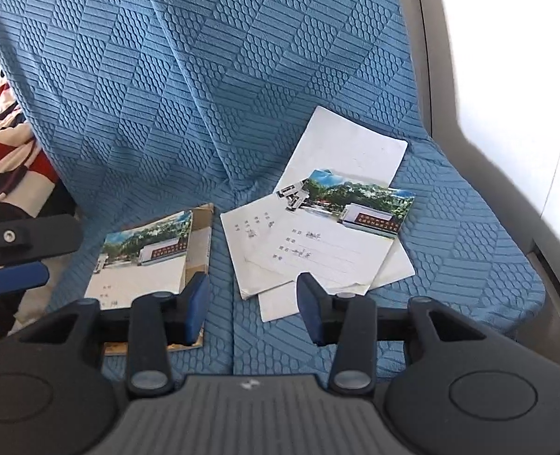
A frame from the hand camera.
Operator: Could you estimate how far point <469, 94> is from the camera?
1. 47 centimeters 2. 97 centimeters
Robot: 1
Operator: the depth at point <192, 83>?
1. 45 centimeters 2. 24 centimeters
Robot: 1
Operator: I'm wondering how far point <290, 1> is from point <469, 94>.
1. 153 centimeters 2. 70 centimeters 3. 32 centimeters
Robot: 3
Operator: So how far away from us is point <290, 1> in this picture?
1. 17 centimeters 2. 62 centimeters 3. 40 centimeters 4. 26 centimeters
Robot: 3
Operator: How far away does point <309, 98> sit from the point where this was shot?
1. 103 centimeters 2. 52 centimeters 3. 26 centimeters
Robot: 2
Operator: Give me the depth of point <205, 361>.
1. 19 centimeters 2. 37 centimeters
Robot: 2
